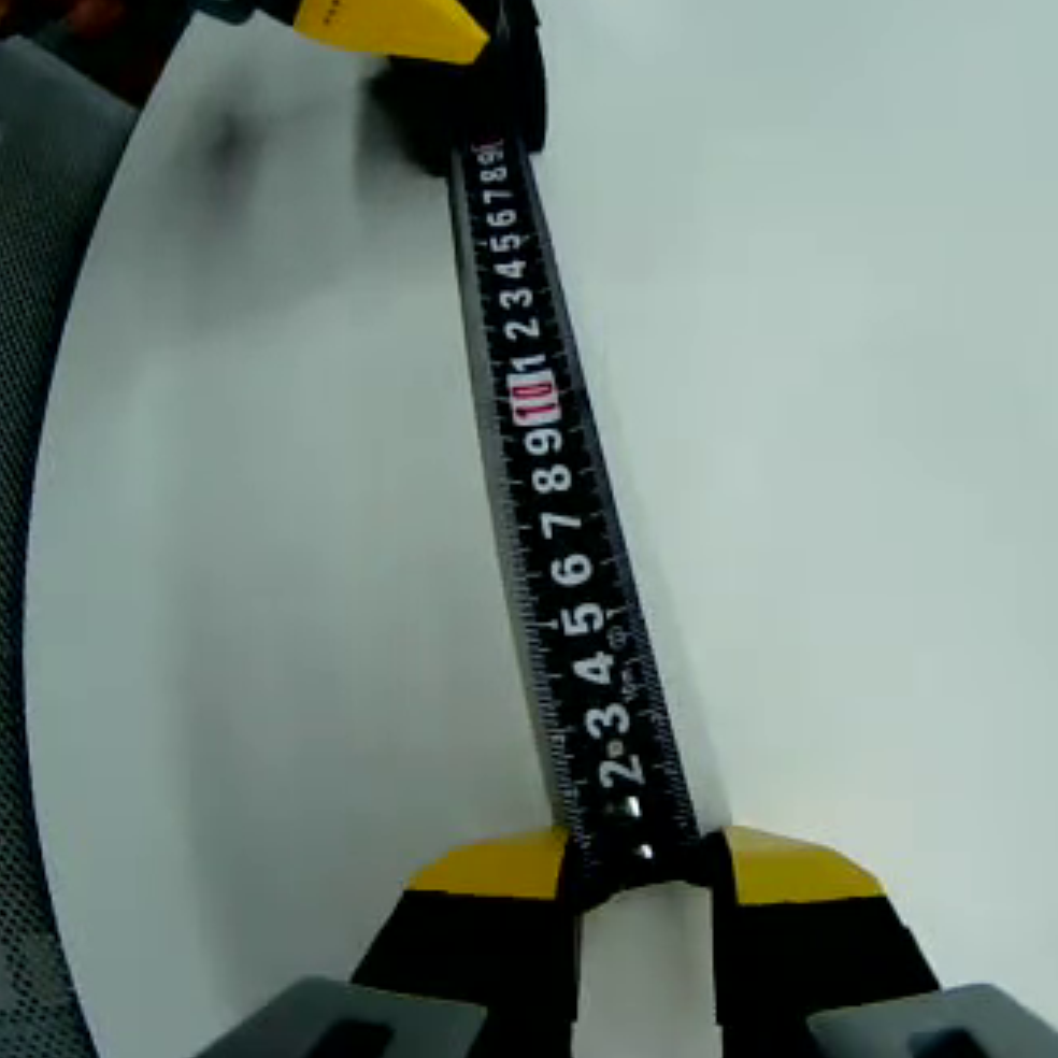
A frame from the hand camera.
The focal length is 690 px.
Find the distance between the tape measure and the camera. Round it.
The tape measure sits about 5 inches away.
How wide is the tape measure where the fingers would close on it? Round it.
Around 1 inch across.
